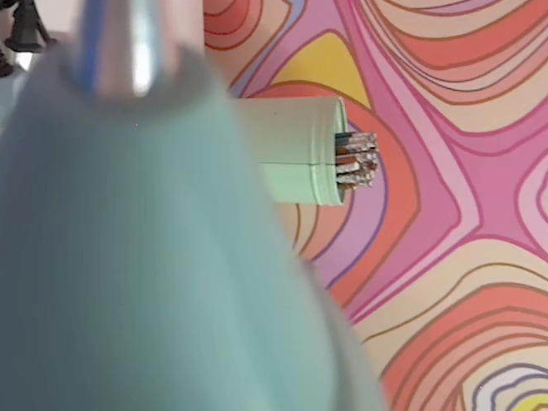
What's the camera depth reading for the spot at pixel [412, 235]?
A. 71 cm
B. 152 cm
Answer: A
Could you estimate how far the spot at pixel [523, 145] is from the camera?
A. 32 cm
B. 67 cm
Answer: B
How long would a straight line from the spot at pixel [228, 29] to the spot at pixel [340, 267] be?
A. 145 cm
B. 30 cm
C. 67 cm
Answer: B
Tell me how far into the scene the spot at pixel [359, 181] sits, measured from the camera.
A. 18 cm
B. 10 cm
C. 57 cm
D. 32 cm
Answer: C
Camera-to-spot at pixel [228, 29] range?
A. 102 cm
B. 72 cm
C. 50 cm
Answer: B
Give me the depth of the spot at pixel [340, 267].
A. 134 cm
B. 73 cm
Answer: B
